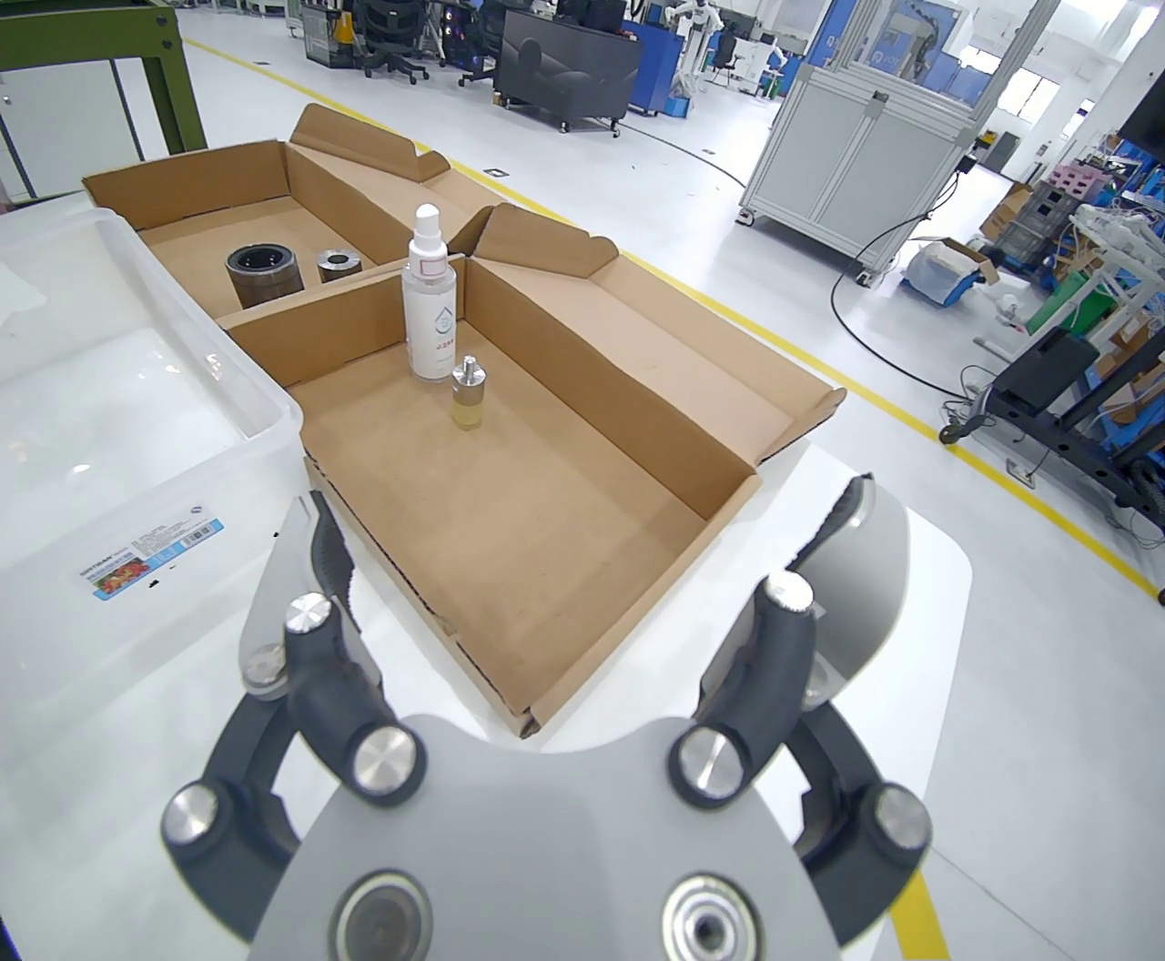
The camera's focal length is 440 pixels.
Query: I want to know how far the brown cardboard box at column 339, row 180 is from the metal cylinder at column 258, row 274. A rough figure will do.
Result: roughly 0.21 m
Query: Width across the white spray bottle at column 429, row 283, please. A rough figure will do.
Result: Probably around 0.04 m.
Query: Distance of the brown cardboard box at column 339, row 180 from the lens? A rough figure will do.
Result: I'd estimate 0.46 m.
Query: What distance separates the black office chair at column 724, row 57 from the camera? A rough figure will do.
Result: Maybe 5.34 m.
